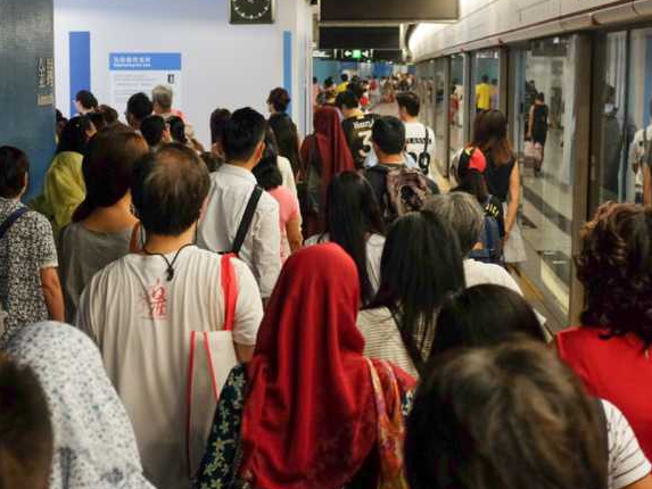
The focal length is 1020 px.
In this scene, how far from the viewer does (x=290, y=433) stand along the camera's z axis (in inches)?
84.9

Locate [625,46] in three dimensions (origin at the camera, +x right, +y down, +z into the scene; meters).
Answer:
(1.85, -1.23, 6.23)

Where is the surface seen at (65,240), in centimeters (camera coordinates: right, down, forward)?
(-89, -1, 347)

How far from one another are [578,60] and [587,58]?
64mm

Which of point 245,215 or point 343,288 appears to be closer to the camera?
point 343,288

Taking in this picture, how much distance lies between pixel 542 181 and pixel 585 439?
873 cm

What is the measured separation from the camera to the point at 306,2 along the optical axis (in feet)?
59.1

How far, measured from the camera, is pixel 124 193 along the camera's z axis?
11.3 ft

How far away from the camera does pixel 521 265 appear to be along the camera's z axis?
971cm

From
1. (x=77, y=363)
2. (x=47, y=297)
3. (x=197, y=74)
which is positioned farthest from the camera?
(x=197, y=74)

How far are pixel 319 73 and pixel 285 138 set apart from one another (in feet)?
116

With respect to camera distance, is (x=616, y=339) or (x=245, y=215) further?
(x=245, y=215)

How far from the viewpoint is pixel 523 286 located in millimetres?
9143

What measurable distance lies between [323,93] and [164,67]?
5.02m

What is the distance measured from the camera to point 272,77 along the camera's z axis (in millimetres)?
13132

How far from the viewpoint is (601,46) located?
6770mm

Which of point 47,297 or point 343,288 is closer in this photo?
point 343,288

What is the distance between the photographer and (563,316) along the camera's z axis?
7.94 meters

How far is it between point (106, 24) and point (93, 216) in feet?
33.3

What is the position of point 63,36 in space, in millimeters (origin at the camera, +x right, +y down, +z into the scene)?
(-3395, -2682, 13043)

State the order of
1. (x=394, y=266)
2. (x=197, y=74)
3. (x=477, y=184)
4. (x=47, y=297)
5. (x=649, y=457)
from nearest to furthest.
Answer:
(x=649, y=457) → (x=394, y=266) → (x=47, y=297) → (x=477, y=184) → (x=197, y=74)

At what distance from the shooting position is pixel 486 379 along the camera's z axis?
1184mm

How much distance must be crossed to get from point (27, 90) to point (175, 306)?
4544 millimetres
